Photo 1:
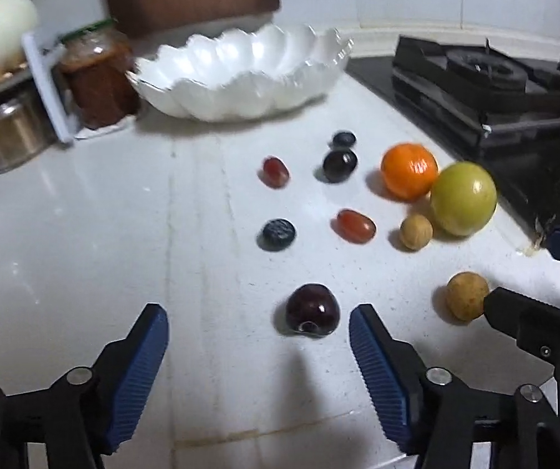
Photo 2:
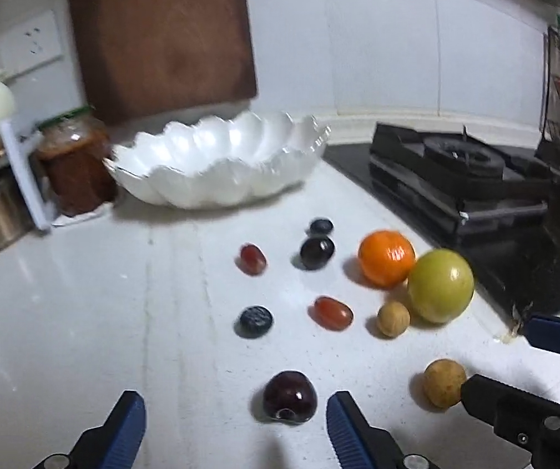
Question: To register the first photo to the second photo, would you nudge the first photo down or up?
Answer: down

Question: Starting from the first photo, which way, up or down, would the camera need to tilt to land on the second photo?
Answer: up

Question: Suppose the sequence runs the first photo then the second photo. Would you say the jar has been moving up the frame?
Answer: no

